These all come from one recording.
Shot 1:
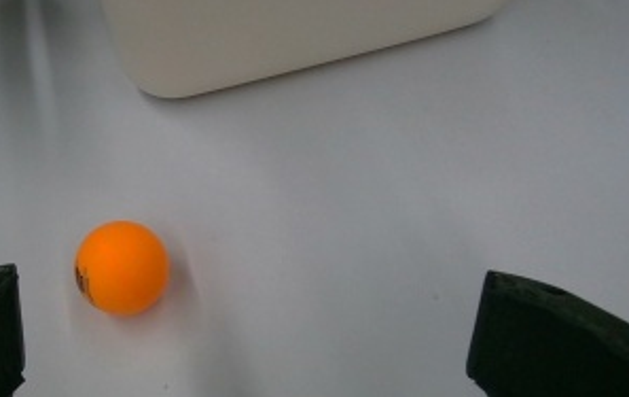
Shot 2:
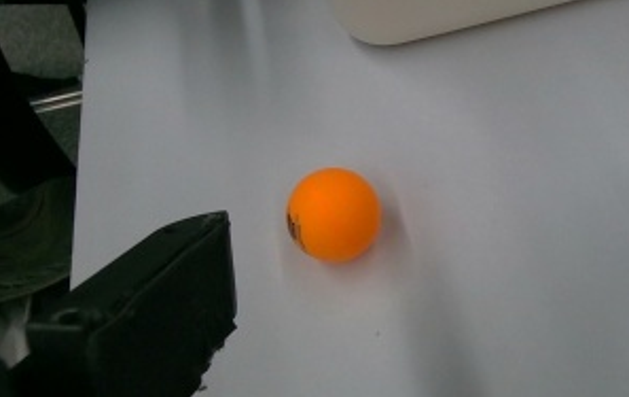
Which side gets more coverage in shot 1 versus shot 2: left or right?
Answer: Right
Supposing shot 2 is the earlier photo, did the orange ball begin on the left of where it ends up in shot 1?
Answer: No
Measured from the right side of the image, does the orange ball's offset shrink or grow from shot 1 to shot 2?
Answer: Shrink
